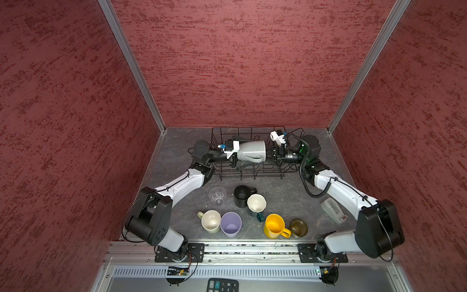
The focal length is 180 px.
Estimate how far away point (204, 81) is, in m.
0.992
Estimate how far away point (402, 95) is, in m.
0.740
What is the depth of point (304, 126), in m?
1.272
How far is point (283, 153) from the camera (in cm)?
65.4
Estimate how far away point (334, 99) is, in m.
1.103
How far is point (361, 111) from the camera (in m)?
0.980
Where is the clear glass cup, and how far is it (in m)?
(217, 196), 0.915 m
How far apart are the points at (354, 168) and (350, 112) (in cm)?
34.0
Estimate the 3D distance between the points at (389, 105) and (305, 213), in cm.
62.9
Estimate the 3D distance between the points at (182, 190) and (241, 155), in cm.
23.5
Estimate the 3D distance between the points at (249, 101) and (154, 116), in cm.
63.0
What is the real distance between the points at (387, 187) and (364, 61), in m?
0.631
